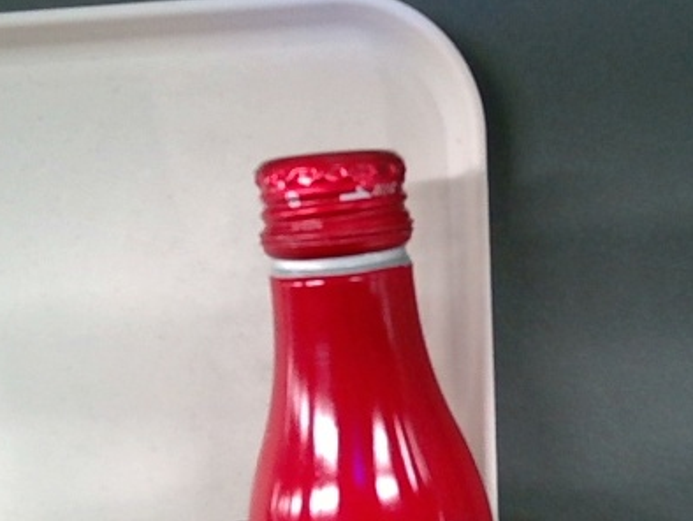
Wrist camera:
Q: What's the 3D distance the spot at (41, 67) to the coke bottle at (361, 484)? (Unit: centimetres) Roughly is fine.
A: 15 cm.
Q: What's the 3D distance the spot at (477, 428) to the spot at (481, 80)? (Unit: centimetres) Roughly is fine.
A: 9 cm.
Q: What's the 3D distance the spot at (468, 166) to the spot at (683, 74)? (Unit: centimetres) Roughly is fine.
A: 6 cm.
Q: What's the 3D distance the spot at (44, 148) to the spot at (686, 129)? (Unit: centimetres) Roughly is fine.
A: 17 cm.
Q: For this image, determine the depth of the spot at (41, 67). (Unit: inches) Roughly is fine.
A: 8 in.
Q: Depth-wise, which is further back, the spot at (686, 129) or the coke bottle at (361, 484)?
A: The spot at (686, 129).
